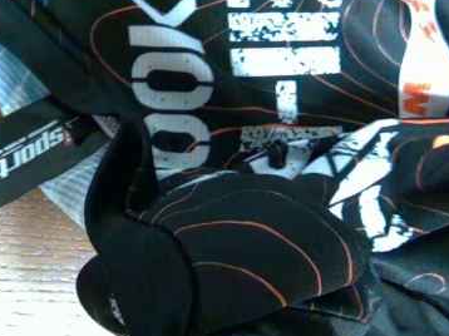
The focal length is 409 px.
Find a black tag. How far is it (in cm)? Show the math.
Location: (11, 164)
Edges: (7, 116), (41, 183)
Size in the image = sqrt((41 - 7)^2 + (183 - 116)^2) = 75 px
True size ≈ 2.5 cm
Depth = focal length * true size / size in the image = 409 * 2.5 / 75 = 13.6 cm
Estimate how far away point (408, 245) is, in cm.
16.2
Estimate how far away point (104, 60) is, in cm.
13.9
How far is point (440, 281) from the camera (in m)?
0.164
